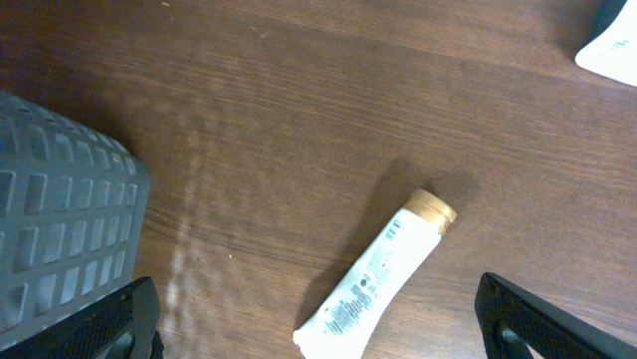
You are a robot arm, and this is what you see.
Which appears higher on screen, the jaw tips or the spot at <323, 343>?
The jaw tips
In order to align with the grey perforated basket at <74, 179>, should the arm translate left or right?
left
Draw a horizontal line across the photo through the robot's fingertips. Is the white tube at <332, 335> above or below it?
Below
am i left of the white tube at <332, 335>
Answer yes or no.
Yes
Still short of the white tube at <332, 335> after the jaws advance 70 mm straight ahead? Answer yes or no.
Yes
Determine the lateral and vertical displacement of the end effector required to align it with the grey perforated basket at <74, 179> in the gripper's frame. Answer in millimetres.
left by 179 / down by 31
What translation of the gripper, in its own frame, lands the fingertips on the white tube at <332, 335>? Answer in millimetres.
right by 14 / down by 202 / forward by 144
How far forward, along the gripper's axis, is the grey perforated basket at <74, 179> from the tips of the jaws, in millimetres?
140
